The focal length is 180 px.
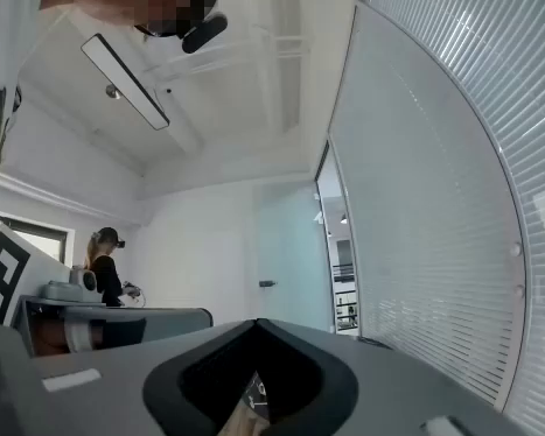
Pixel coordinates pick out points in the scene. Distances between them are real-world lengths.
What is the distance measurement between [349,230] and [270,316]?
4.786 feet

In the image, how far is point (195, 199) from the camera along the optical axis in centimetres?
258.7

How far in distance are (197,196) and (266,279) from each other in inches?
63.95

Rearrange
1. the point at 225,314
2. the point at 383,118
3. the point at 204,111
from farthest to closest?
the point at 204,111, the point at 225,314, the point at 383,118

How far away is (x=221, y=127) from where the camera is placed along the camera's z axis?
2.76m

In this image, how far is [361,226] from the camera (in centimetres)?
117.9

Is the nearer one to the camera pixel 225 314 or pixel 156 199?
pixel 225 314

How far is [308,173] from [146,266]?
9.550 ft

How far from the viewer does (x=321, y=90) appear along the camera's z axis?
58.12 inches

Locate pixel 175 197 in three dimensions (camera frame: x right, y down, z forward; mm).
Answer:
(-1571, -355, 2645)

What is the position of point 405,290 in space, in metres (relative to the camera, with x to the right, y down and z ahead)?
(0.641, 0.333, 0.696)

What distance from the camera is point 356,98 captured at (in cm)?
96.2

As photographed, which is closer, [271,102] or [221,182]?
[271,102]

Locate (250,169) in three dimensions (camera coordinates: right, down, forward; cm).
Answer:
(-33.9, -75.7, 270.2)

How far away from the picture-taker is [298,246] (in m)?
2.24

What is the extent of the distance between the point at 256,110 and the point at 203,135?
99.8cm

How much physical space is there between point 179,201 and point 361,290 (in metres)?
2.72

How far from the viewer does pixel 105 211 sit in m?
1.84

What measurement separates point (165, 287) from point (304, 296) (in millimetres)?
2010

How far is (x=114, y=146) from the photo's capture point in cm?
226.7

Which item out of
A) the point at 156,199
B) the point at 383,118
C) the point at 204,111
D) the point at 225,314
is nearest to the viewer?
the point at 383,118

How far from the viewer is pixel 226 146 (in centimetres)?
289.0

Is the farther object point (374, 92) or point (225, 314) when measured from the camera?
point (225, 314)
